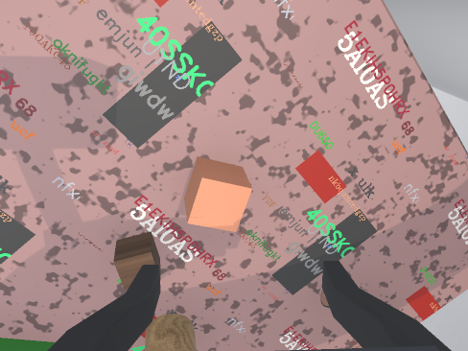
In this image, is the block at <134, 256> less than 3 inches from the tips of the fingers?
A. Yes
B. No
B
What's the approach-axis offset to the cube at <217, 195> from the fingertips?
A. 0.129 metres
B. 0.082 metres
B
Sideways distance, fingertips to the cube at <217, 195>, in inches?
Left: 0.4 inches
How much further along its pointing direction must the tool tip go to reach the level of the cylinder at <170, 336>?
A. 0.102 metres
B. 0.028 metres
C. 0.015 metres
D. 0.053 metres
A
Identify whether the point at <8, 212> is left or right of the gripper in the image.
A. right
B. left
B
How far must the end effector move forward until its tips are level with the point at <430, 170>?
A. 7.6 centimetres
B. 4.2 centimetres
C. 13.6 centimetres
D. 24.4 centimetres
C
